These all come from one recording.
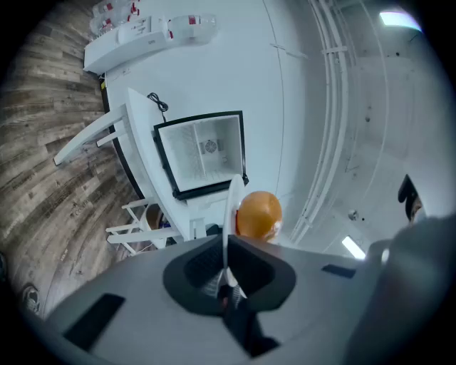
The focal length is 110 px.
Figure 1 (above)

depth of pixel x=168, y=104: 25.2 inches
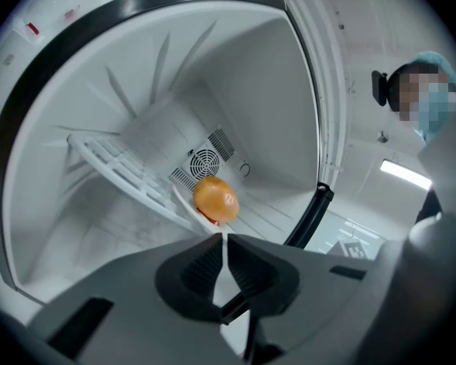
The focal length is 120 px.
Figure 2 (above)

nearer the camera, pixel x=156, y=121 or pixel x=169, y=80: Pixel x=169, y=80
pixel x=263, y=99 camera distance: 7.1 inches
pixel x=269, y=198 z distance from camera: 13.3 inches
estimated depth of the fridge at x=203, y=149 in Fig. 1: 29.5 inches
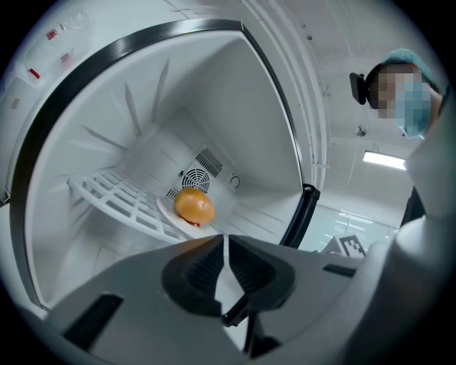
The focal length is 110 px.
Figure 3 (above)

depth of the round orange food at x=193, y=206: 7.0 inches
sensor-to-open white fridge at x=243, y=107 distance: 6.6 inches
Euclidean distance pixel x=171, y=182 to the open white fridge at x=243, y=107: 9.2 inches
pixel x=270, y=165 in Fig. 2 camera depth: 13.3 inches
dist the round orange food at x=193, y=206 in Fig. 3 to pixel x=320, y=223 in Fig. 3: 126.2 inches
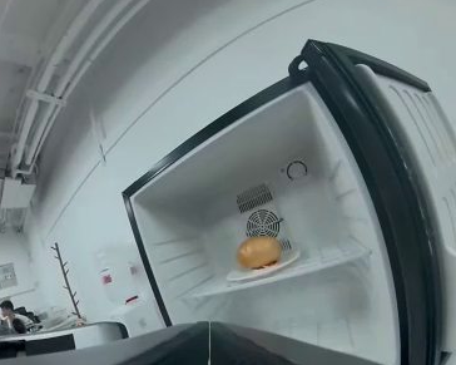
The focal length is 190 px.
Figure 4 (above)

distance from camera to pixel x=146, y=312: 41.6 inches
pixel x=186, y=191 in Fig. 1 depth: 25.0 inches
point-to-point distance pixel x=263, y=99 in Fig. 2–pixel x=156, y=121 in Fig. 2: 8.3 inches
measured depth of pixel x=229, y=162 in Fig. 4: 15.1 inches
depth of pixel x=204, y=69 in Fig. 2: 6.4 inches
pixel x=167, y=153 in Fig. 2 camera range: 9.1 inches
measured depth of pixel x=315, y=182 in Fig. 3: 87.1 inches
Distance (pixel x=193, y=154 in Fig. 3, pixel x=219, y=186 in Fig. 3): 5.0 inches
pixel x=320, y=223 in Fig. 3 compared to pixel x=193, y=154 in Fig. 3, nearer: Pixel x=193, y=154 in Fig. 3
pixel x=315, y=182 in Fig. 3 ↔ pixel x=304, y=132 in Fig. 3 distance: 55.4 inches
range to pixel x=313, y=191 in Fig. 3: 10.6 inches
